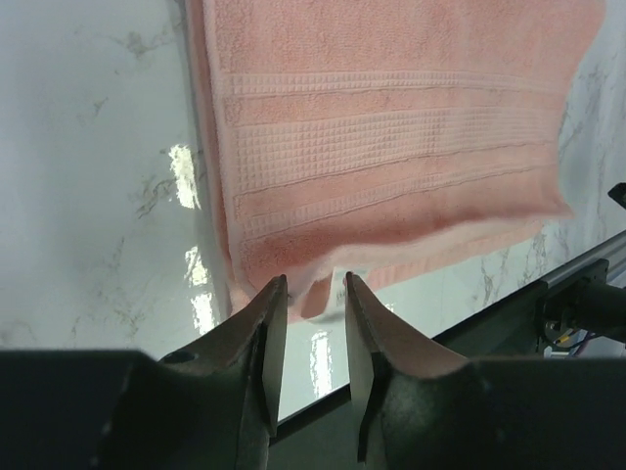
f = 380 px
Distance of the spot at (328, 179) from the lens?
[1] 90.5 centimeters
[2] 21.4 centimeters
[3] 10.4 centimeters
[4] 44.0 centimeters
[2]
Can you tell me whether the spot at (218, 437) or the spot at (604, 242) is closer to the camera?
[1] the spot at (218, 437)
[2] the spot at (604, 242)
[1]
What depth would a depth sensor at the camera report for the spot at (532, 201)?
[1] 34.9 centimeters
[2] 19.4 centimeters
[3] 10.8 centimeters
[1]
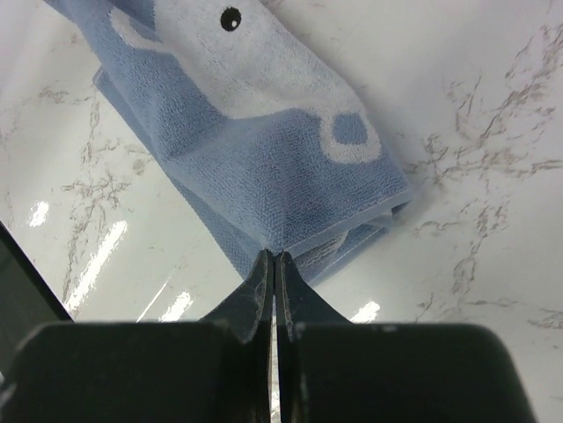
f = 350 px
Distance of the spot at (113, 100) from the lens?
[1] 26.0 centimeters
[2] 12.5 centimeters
[1]
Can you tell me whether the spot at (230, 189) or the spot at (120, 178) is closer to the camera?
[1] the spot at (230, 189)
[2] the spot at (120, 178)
[1]
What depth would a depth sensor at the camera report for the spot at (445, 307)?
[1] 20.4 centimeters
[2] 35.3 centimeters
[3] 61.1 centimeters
[1]
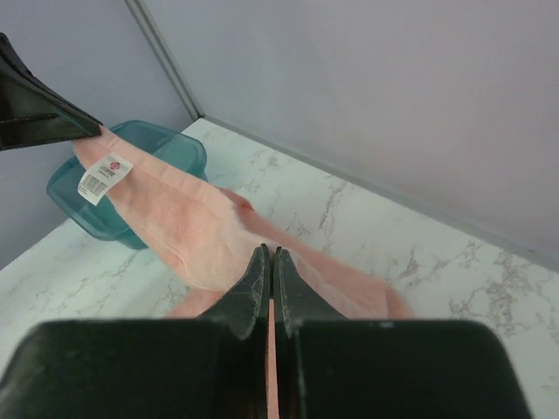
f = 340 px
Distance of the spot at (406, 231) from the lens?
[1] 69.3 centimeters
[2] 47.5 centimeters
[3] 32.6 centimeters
[2]
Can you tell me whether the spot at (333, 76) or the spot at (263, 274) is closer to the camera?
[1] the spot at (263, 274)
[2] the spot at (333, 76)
[1]
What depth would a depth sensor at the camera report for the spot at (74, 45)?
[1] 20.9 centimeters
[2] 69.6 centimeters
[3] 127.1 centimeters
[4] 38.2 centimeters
[2]
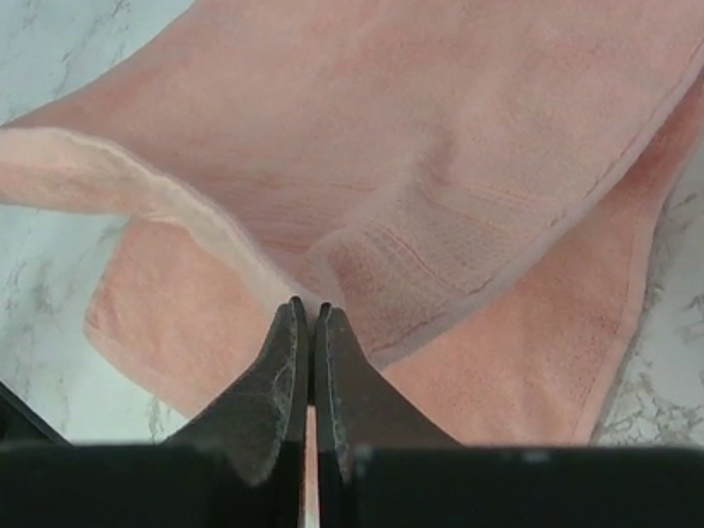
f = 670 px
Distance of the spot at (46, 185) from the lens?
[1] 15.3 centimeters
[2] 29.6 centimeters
[2]
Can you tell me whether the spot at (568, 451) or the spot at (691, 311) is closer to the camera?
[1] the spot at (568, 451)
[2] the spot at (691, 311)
[1]
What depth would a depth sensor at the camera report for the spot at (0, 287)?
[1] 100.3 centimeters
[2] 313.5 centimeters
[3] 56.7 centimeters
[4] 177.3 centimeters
[3]
